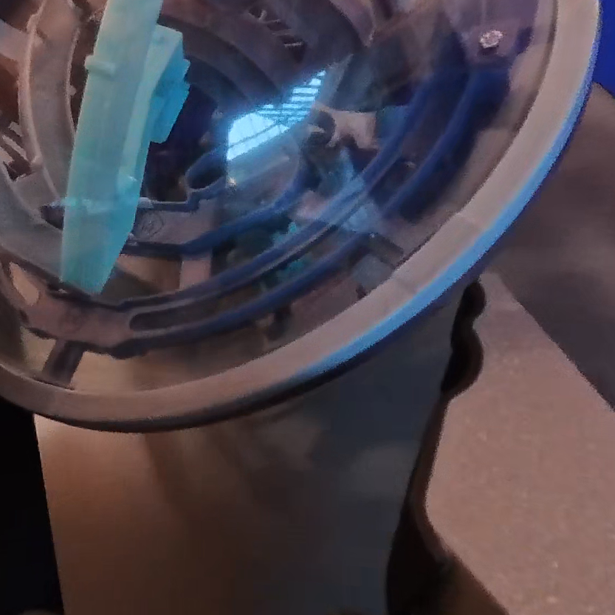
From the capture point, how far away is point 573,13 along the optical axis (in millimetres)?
103

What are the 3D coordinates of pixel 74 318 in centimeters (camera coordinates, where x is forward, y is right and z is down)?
(9.5, -4.0, 0.2)

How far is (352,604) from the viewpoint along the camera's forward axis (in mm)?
153

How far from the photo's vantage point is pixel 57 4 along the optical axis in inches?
3.47

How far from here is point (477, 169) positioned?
0.10 m

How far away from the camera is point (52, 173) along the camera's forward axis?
8.8cm

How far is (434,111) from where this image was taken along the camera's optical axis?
0.10 meters

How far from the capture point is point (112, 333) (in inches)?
3.75

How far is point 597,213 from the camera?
0.671 feet

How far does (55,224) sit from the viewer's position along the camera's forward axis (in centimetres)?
8.9
